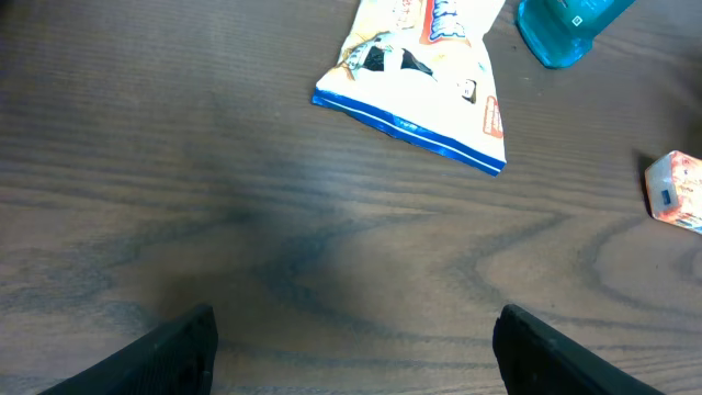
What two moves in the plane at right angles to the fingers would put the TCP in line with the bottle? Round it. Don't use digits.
eighteen centimetres right / seven centimetres up
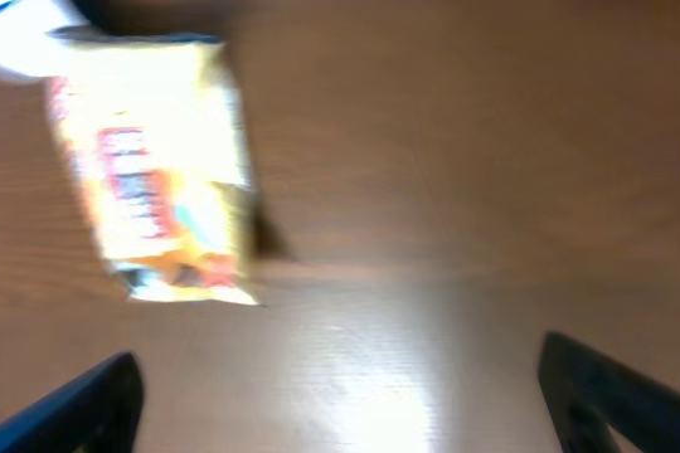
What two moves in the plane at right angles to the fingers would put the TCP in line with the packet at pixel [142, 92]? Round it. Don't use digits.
thirteen centimetres left / four centimetres up
